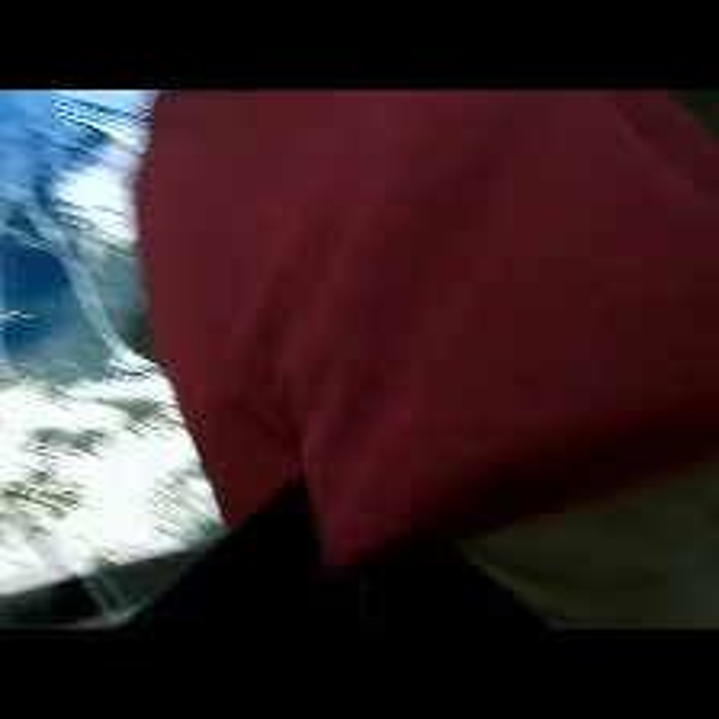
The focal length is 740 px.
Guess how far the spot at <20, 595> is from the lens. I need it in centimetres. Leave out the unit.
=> 53.5
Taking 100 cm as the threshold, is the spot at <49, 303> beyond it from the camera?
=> No
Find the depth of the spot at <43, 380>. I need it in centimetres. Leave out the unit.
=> 47.1
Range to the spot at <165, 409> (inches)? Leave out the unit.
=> 18.3
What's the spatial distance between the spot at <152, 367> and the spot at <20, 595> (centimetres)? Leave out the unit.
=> 21.1
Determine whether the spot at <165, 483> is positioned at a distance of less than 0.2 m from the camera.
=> No
